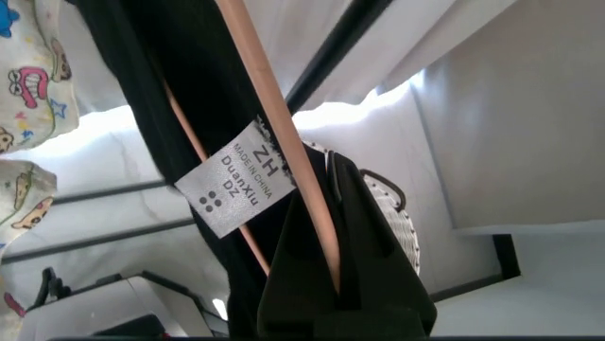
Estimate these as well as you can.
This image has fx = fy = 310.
From where the picture was taken, the point at (183,224) is about 1046 millimeters away.
Measured from the camera, the farther of the point at (37,179) and the point at (530,47) is the point at (530,47).
From the viewpoint of this photo, the point at (580,143) is 887 millimeters away.
The distance between the lens and the point at (494,210) is 1178 millimeters.
Relative to the camera, the point at (115,305) sits at a depth of 744 millimeters.
The camera is separated from the point at (126,231) by 984 millimeters.
